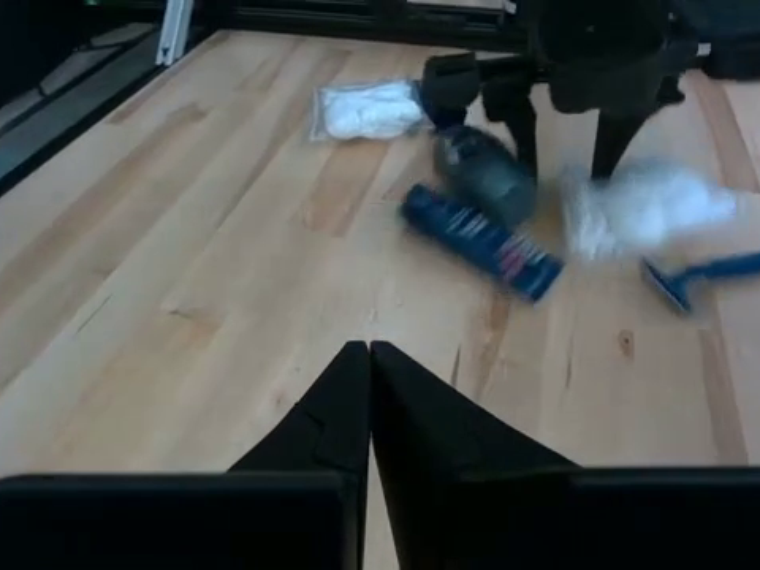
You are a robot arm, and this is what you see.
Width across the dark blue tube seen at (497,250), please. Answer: 2.8 centimetres.
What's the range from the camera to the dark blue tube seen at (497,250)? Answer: 30.9 centimetres.
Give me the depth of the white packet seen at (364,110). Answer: 42.2 centimetres.
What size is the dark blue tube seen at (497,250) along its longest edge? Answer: 10.6 centimetres.
